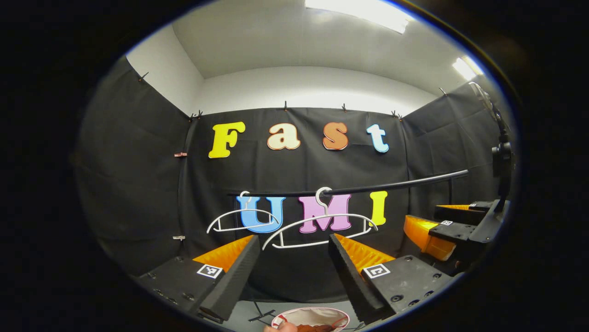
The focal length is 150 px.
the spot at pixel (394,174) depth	100 cm
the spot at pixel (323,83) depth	161 cm
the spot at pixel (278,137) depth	104 cm
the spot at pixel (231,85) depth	164 cm
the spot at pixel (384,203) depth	94 cm
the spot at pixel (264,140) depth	103 cm
